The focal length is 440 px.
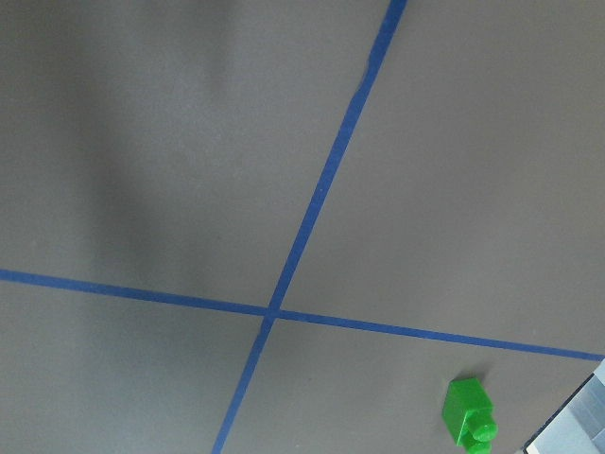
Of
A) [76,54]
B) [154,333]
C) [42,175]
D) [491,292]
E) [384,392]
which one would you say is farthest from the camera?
[384,392]

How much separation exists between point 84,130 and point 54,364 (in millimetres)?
212

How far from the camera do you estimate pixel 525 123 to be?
315mm

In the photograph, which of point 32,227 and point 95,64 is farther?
point 32,227

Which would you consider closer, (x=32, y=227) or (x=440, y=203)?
(x=32, y=227)

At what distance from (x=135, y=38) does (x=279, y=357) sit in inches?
11.24

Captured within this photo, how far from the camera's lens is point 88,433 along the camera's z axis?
0.417 meters

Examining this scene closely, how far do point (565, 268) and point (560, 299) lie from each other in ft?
0.135

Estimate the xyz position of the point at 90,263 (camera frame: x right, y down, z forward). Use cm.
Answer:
(-15.4, 2.7, 31.6)

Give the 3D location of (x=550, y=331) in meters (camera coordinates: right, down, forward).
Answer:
(0.256, 0.110, 0.453)

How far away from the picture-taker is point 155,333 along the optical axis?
363mm

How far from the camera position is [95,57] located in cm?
24.5

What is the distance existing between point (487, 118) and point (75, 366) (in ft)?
1.246

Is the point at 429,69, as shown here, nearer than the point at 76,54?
No

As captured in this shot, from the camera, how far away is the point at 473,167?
328 millimetres

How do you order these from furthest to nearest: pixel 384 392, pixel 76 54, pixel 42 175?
1. pixel 384 392
2. pixel 42 175
3. pixel 76 54

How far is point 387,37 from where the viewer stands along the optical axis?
0.873ft

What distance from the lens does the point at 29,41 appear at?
235 millimetres

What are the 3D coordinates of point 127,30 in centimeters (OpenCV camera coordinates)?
(-9.7, -10.7, 24.1)

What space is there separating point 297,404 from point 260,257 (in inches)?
7.58

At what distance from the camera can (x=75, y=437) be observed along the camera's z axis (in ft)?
1.364

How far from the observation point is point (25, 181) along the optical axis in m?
0.276

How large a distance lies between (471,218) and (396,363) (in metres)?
0.173
